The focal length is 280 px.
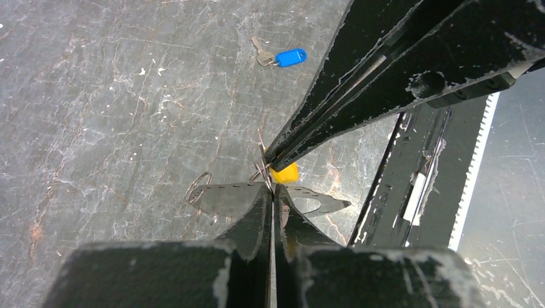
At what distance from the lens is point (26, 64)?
36.5cm

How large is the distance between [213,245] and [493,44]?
0.074 meters

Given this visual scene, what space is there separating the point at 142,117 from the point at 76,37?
0.157 meters

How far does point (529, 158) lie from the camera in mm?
406

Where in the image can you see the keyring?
[264, 175]

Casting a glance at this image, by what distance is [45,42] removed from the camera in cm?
37.7

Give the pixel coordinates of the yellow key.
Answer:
(285, 173)

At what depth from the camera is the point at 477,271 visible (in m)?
0.350

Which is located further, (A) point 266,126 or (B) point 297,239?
(A) point 266,126

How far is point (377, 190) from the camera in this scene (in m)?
0.369

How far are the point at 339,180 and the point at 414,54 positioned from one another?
11.88 inches

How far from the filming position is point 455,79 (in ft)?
0.241

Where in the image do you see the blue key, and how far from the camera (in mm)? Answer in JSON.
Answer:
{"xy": [288, 58], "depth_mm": 405}

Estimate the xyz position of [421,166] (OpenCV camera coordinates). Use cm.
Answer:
(20.1, 1.6, 38.5)

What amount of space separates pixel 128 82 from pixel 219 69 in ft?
0.403

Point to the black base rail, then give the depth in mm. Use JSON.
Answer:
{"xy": [418, 173], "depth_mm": 382}

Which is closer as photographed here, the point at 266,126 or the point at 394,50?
the point at 394,50

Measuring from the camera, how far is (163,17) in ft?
1.340

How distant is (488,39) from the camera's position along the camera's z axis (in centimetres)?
6.3

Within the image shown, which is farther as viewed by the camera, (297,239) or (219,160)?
(219,160)

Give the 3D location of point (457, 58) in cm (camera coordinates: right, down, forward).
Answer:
(4.6, -2.5, 7.0)
